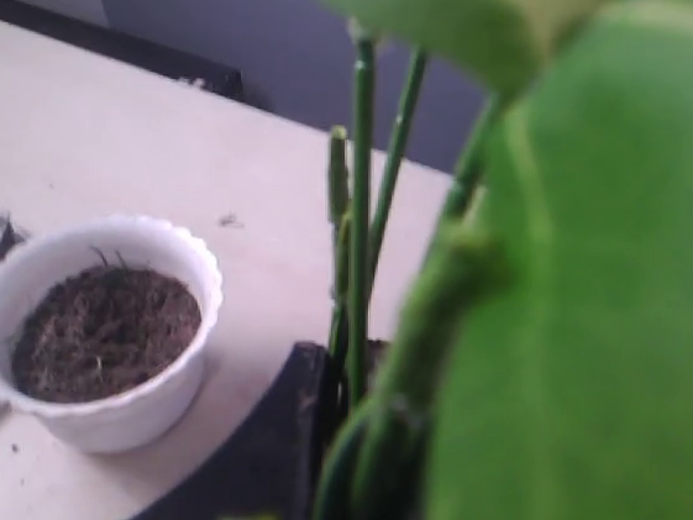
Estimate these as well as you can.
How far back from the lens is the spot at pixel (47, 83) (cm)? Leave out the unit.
63.1

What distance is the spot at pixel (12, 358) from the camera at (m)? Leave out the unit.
0.323

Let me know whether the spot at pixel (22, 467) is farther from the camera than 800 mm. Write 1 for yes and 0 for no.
0

